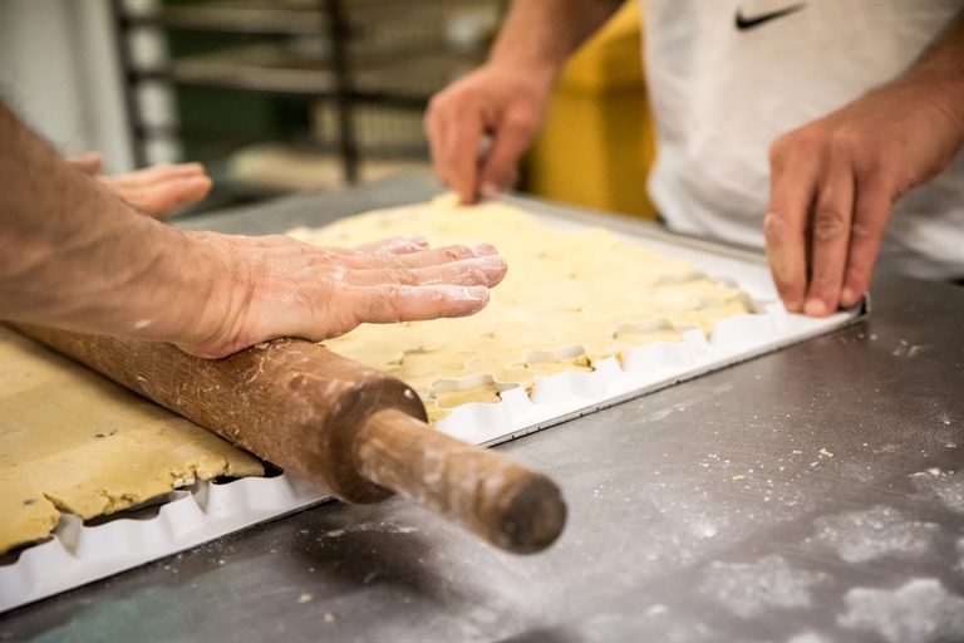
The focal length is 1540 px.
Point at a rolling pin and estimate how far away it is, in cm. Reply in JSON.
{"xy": [332, 430], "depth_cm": 78.1}
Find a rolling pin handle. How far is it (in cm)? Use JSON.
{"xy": [462, 481], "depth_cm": 72.0}
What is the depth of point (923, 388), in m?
0.941
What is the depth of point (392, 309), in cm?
87.7
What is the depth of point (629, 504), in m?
0.824
